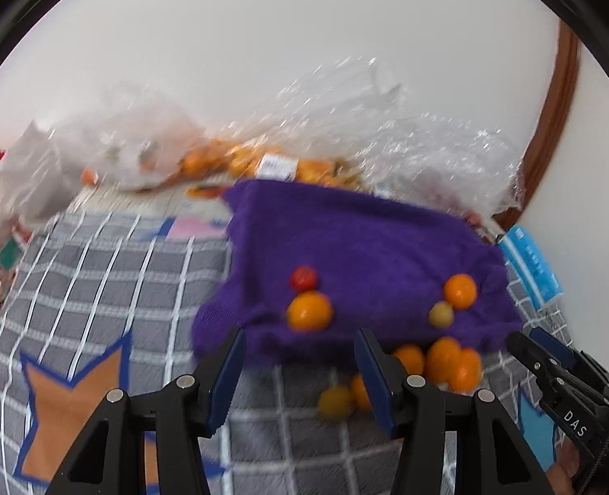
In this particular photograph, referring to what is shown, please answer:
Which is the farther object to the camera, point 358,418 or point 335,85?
point 335,85

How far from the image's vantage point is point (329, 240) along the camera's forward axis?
0.285m

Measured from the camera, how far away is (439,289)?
26.4 centimetres

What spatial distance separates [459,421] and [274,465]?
12.2 cm

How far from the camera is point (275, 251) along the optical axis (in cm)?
24.6

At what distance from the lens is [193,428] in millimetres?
52

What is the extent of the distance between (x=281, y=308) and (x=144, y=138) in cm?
23.2

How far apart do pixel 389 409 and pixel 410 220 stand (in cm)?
32.3

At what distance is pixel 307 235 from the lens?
0.281 meters

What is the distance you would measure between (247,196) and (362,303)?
0.533ft

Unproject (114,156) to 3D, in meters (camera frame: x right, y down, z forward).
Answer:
(-0.213, -0.109, 0.210)

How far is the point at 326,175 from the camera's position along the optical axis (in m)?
0.354

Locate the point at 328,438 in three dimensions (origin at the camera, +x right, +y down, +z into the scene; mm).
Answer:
(17, 128, 134)

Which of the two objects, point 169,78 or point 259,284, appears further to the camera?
point 169,78

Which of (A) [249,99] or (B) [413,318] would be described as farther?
(A) [249,99]

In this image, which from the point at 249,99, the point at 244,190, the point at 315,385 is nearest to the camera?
the point at 315,385

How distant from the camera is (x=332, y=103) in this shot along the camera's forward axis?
1.079 ft

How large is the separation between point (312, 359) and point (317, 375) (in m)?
0.015

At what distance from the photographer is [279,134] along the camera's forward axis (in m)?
0.340

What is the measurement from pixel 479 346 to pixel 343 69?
404 mm

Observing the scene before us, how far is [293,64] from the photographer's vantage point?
328 mm

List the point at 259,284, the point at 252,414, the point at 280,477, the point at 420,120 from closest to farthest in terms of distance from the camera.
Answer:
1. the point at 280,477
2. the point at 252,414
3. the point at 259,284
4. the point at 420,120

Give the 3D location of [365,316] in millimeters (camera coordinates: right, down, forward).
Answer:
(55, 61, 217)
